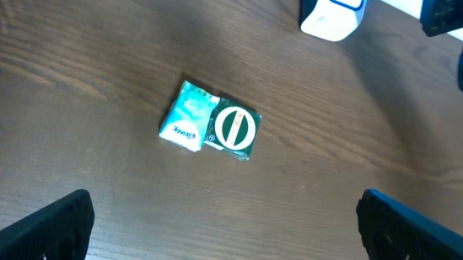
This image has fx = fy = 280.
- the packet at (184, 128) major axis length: 2.9 inches
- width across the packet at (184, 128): 1.9 inches
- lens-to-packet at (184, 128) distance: 12.9 inches
